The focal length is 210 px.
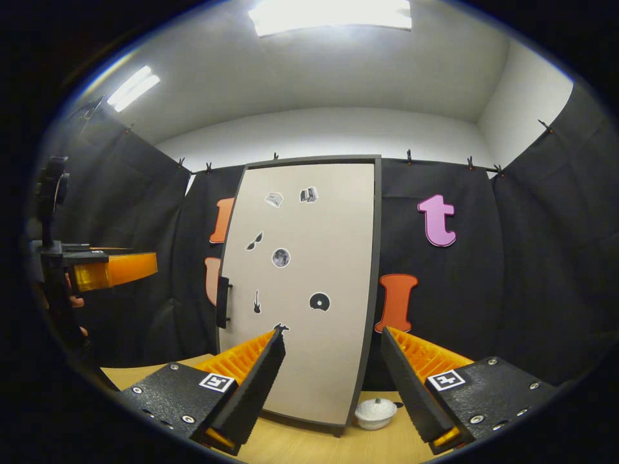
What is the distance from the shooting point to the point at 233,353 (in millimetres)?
87

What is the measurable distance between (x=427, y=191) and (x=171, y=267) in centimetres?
124.9

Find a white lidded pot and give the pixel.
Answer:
(374,413)

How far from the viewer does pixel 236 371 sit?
0.074m

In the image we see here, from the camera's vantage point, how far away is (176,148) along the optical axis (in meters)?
1.637

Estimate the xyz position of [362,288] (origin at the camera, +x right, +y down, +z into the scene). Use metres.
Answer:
(0.088, 0.107, 0.324)

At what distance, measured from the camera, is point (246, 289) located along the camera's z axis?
0.369 meters

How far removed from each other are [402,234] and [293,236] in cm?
52.2

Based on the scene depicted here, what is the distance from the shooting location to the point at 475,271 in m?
0.615

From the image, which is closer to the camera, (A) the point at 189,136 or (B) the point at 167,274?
(B) the point at 167,274

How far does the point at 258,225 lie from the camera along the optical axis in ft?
1.327

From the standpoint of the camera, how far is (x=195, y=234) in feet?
2.931

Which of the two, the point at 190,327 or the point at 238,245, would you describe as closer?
the point at 238,245

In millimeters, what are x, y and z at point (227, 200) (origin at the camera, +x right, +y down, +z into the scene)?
(-406, -174, 949)

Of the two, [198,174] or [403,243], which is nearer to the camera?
[403,243]

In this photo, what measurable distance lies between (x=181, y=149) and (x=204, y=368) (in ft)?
7.343

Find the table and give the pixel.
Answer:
[311, 444]

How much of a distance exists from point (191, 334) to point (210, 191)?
0.812 m

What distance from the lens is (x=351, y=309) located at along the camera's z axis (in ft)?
1.040
